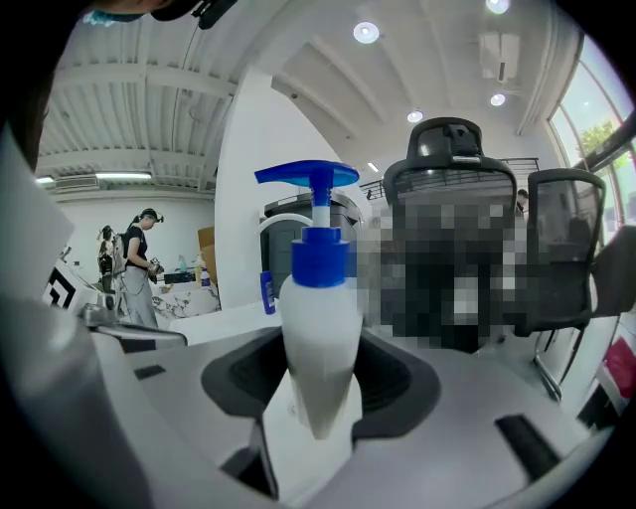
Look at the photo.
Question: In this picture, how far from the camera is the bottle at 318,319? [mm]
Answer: 71 millimeters

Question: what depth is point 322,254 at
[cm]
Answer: 7.3 centimeters

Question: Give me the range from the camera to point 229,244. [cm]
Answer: 76.1 centimeters

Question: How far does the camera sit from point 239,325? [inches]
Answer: 18.6 inches

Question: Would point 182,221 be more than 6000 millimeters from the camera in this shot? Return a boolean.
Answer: False

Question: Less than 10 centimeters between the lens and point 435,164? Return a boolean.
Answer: False

